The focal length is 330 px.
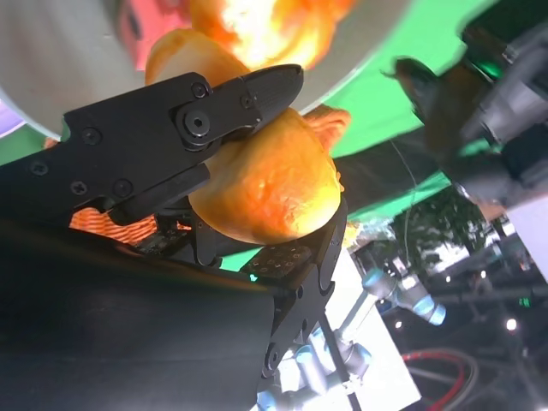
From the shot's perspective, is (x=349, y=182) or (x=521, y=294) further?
(x=521, y=294)

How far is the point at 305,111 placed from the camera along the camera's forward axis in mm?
255

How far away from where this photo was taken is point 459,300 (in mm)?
5017

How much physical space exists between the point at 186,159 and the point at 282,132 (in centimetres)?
3.8

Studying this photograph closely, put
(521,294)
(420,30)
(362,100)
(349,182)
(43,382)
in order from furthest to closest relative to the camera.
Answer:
(521,294) > (349,182) > (362,100) > (420,30) > (43,382)

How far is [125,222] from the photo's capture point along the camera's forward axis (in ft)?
0.245

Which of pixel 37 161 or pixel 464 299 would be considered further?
pixel 464 299

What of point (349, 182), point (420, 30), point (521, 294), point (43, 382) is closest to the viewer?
point (43, 382)

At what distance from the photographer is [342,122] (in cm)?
30.6

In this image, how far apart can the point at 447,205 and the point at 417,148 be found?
11.436 ft

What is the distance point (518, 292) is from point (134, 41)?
5.997 metres

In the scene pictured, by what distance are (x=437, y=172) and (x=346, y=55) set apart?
930 millimetres

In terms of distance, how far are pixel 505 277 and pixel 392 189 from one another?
5.103 m

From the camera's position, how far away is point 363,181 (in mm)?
989

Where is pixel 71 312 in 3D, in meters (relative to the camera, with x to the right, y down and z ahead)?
(-0.031, 0.016, 0.050)

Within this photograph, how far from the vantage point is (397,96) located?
0.532 m

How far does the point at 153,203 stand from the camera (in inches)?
2.98

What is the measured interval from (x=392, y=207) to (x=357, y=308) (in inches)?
28.42

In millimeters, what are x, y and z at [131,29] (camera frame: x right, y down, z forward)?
(-79, -95, 178)

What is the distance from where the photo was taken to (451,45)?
453mm

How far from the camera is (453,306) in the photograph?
16.472 feet

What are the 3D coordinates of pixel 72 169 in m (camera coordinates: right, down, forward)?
(-0.040, -0.007, 0.065)

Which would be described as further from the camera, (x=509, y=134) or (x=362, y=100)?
(x=362, y=100)
